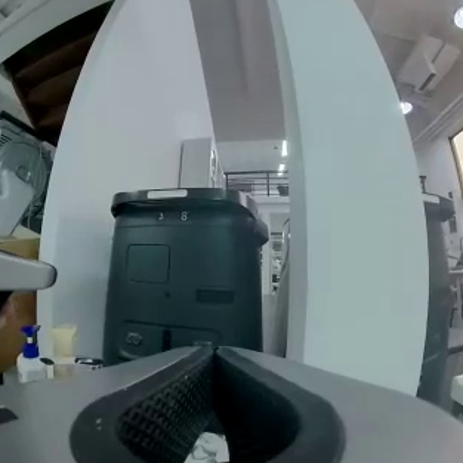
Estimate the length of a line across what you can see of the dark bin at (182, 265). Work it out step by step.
True size ≈ 52.6 cm
Edge pixels: (108, 267), (260, 277)
Apparent size = √((260 - 108)² + (277 - 267)²) = 152 px
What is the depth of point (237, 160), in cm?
616.2
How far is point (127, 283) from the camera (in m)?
0.711
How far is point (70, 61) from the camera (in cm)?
139.7
